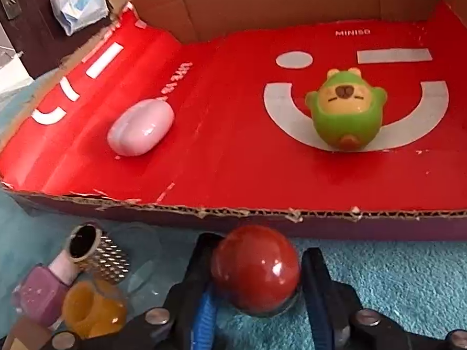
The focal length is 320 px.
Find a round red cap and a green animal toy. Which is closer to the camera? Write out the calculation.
Round red cap: at (255, 270), depth ≈ 8.4 cm
Green animal toy: at (345, 116), depth ≈ 16.0 cm
Compare the depths: 8.4 < 16.0
Answer: round red cap
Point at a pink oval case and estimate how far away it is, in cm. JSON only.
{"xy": [141, 129], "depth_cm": 21.3}
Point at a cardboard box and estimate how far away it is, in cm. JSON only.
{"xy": [365, 226], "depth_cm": 11.6}
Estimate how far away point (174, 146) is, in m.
0.222
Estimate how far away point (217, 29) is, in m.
0.343
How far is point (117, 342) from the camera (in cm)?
6.7
